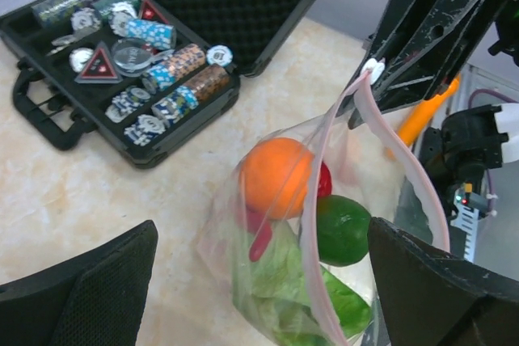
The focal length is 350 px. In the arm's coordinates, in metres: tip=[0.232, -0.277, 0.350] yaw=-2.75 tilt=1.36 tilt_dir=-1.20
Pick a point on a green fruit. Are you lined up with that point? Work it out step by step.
Green fruit: at (343, 217)
Going straight down, the gripper lands at: (231, 319)
Error right in the image ≈ 0.078 m
Error up in the image ≈ 0.055 m
Image right, in the arm's axes = (cos(yaw), sin(yaw)) = (cos(-2.75), sin(-2.75)) = (-0.924, -0.382)
Image up, in the arm's axes = (-sin(yaw), cos(yaw)) = (0.382, -0.924)
Move = error right * image right + error up * image up = 0.078 * (-0.924, -0.382) + 0.055 * (0.382, -0.924) = (-0.051, -0.081) m
Goal = tip + move = (0.232, -0.277) + (-0.051, -0.081) = (0.181, -0.358) m
Distance to move = sqrt((-0.051)^2 + (-0.081)^2) = 0.096 m
Lined up (within 0.02 m)? 0.096 >= 0.02, so no
